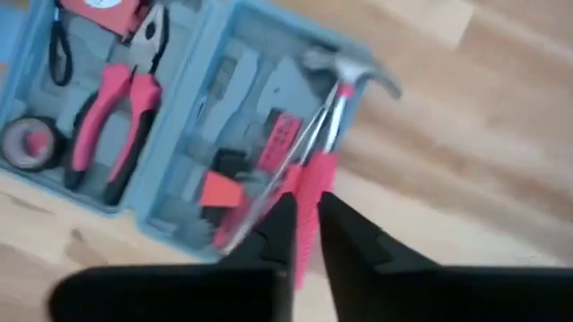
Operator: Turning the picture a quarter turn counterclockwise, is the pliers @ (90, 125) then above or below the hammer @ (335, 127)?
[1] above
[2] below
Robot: [2]
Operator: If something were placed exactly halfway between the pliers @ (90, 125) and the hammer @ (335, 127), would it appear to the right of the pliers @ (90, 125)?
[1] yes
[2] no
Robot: [1]
